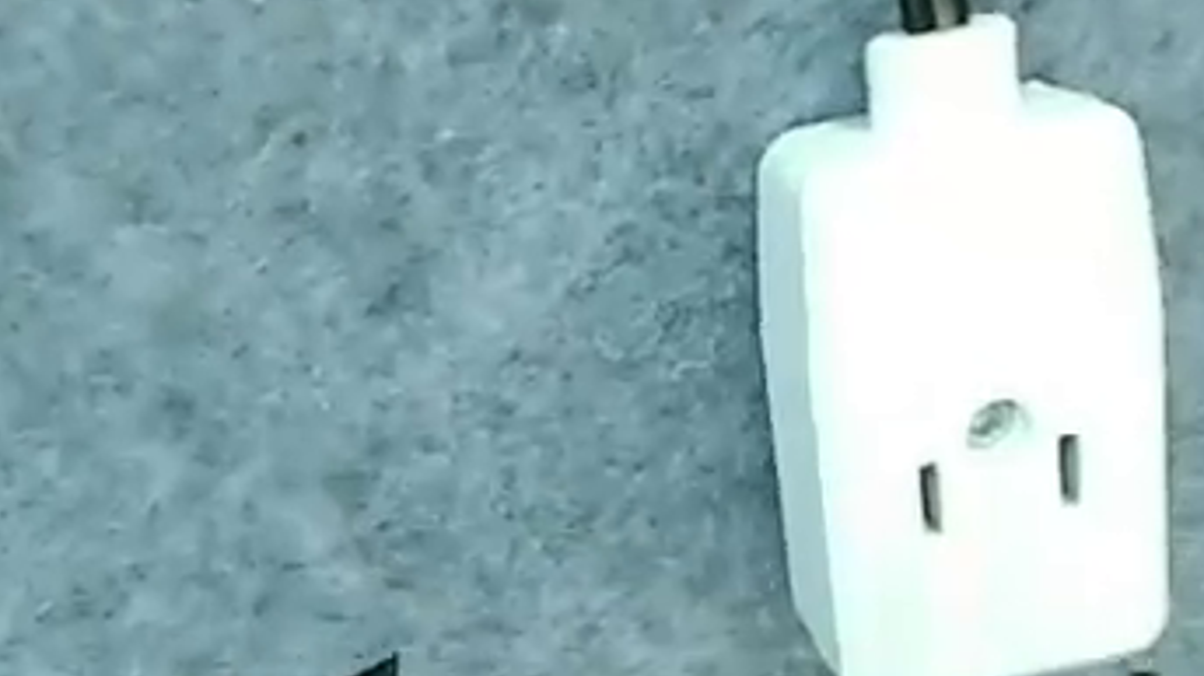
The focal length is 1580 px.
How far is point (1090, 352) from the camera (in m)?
0.130
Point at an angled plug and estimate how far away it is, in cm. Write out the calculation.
Pixel: (960, 253)
Edges: (769, 380), (1162, 335)
Size in the image = √((1162 − 769)² + (380 − 335)²) = 396 px
True size ≈ 3.2 cm
Distance from the camera = focal length × true size ÷ size in the image = 1580 × 3.2 ÷ 396 = 12.8 cm
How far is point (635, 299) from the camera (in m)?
0.143
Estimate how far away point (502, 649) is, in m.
0.161
